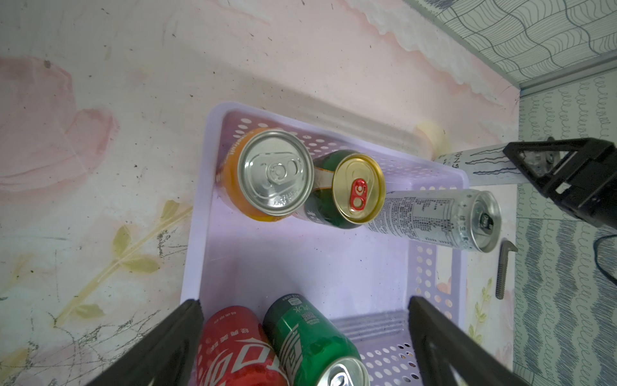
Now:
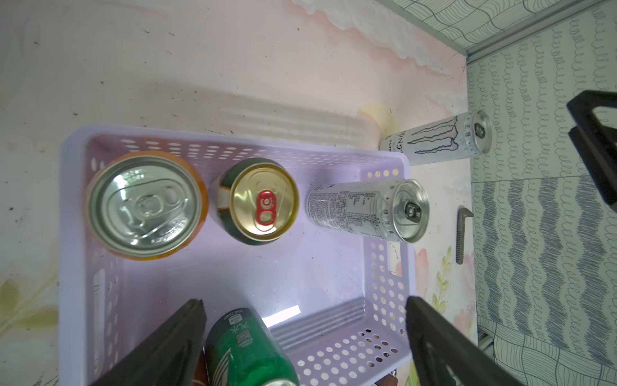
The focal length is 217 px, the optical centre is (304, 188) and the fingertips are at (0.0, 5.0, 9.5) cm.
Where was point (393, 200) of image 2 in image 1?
[471, 207]
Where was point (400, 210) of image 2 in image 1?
[475, 219]
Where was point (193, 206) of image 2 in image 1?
[305, 180]
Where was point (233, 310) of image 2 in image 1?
[290, 294]
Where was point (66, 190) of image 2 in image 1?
[206, 151]
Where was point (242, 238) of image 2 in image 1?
[332, 219]
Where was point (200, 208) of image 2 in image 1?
[310, 183]
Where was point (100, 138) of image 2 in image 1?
[231, 114]
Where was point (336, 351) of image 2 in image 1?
[370, 359]
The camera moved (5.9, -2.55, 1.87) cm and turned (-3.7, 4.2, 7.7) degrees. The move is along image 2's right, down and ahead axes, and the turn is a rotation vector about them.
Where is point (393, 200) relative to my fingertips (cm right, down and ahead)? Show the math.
Same point in image 1: (471, 207)
Lens distortion: small
With the camera's turn undone = (471, 207) rotated by (3.7, -4.2, -7.7) degrees = (447, 172)
Parallax in x = 447 − 393 = 54 px
Pixels from centre = 447 − 304 = 143 px
Depth = (focal length × move right − pixels from centre × move ahead) / parallax = (217 × 5.9 − 143 × 1.87) / 54 = (1280.3 − 267.41) / 54 = 1012.89 / 54 = 18.8 cm
Right of the camera = (x − centre x) × depth / focal length = (393 − 304) × 18.8 / 217 = 7.7 cm
Down from the camera = (y − centre y) × depth / focal length = (200 − 188) × 18.8 / 217 = 1.0 cm
From the fingertips = (right, down, depth) − fingertips = (7.7, 1.0, 18.8) − (0.0, 5.0, 9.5) = (7.7, -4.0, 9.3) cm
Is that point where the fingertips would close? no
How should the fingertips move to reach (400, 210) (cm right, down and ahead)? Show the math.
Same point in image 1: (475, 219)
Lens distortion: small
With the camera's turn undone = (475, 219) rotated by (3.7, -4.2, -7.7) degrees = (452, 183)
Parallax in x = 452 − 400 = 52 px
Pixels from centre = 452 − 304 = 148 px
Depth = (focal length × move right − pixels from centre × move ahead) / parallax = (217 × 5.9 − 148 × 1.87) / 52 = (1280.3 − 276.76) / 52 = 1003.54 / 52 = 19.3 cm
Right of the camera = (x − centre x) × depth / focal length = (400 − 304) × 19.3 / 217 = 8.5 cm
Down from the camera = (y − centre y) × depth / focal length = (210 − 188) × 19.3 / 217 = 2.0 cm
From the fingertips = (right, down, depth) − fingertips = (8.5, 2.0, 19.3) − (0.0, 5.0, 9.5) = (8.5, -3.0, 9.8) cm
Is that point where the fingertips would close? no
